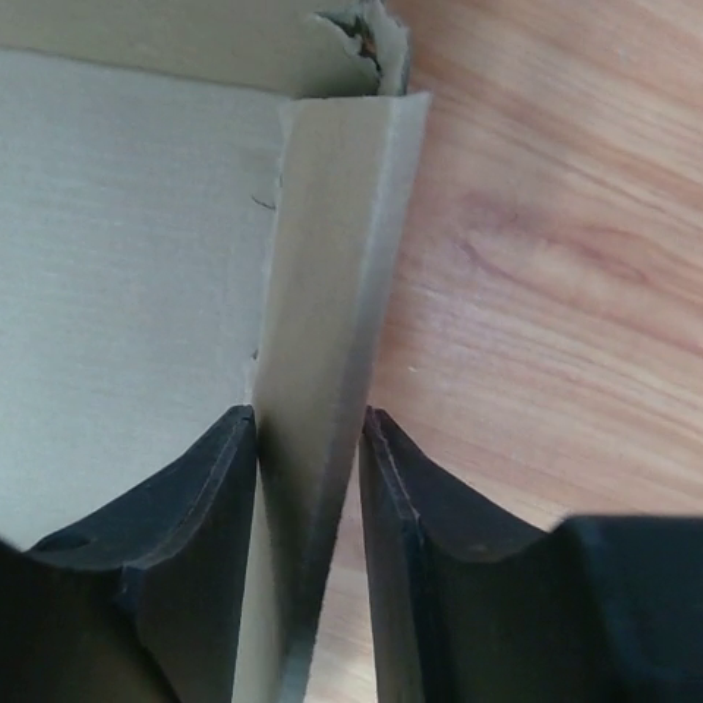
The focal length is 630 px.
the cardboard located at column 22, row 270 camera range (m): 0.154
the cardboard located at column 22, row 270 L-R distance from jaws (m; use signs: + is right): -0.064
